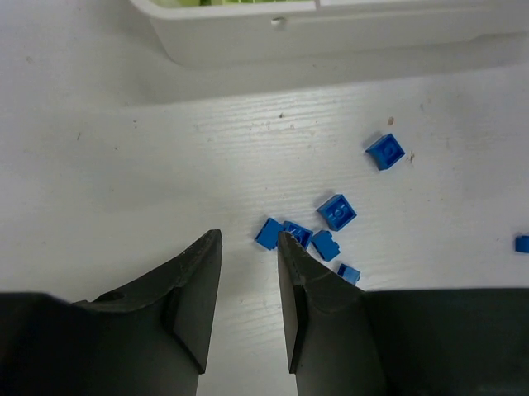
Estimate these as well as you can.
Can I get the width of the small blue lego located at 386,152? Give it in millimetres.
Around 18 millimetres across.
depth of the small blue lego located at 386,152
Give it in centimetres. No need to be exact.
It's roughly 19 centimetres from the lens.
